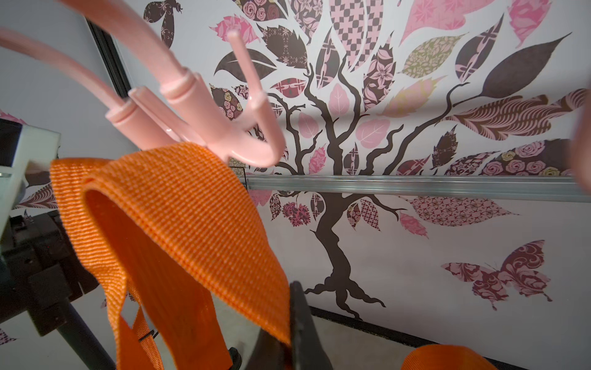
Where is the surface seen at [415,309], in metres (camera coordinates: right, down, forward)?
(0.348, 0.333, 0.564)

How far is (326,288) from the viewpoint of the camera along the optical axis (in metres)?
0.663

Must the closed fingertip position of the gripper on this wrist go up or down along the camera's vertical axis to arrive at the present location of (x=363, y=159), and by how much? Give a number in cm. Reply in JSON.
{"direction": "up", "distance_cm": 8.9}

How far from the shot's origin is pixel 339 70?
40.4 cm

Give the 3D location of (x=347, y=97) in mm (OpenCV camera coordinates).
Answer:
(122, -152, 422)

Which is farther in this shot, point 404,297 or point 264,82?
point 404,297

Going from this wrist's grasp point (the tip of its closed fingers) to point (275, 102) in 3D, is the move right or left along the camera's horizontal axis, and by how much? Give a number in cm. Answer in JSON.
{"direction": "left", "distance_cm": 3.0}

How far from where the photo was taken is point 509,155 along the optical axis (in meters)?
0.366

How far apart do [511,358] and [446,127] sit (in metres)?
0.572

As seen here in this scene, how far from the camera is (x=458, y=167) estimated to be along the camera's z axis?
0.405 m

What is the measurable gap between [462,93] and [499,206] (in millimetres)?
231

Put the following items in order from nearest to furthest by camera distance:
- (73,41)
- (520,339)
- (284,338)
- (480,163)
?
(284,338)
(480,163)
(520,339)
(73,41)

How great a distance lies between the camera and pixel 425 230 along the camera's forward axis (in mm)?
484

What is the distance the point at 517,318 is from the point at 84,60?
1235 millimetres

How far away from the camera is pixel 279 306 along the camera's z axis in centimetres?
7.3

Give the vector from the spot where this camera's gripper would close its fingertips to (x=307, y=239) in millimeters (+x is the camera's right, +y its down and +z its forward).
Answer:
(58, 120, 528)

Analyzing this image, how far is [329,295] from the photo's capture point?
2.177 ft

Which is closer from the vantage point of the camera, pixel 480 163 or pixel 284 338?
pixel 284 338

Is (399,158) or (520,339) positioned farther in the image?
(520,339)

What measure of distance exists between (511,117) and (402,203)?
0.750ft

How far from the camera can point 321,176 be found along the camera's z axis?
20.23 inches

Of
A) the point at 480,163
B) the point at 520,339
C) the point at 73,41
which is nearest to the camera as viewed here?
the point at 480,163

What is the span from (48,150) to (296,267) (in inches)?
24.94

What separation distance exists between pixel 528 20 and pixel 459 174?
9.15 inches

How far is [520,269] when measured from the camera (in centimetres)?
44.0

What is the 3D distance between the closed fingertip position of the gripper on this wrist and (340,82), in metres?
0.405

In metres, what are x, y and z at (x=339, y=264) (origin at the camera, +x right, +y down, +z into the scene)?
(0.152, 0.239, 0.612)
